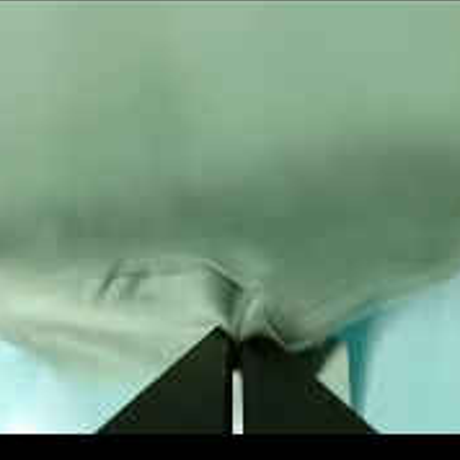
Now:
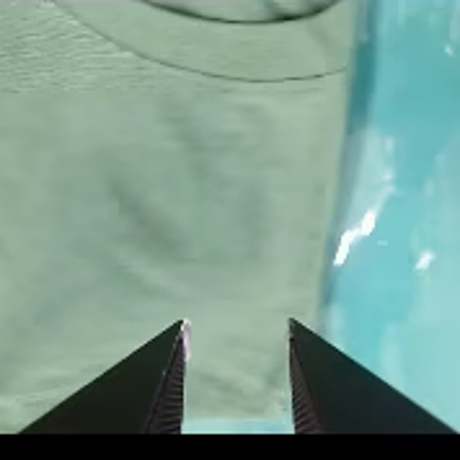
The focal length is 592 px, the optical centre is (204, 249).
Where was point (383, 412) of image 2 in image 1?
on the gripper
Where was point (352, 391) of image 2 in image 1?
on the gripper
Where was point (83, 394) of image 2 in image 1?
on the gripper
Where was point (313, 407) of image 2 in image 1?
on the gripper
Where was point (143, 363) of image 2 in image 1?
on the gripper
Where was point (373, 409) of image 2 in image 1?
on the gripper
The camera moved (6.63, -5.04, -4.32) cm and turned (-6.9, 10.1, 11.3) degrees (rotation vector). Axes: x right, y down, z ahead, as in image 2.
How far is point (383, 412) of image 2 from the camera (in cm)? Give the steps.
Match in image 1: it moves with the camera, so can't triangulate
Estimated depth ≈ 11.4 cm
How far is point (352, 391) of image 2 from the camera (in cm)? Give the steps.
Match in image 1: it moves with the camera, so can't triangulate
Estimated depth ≈ 12.4 cm
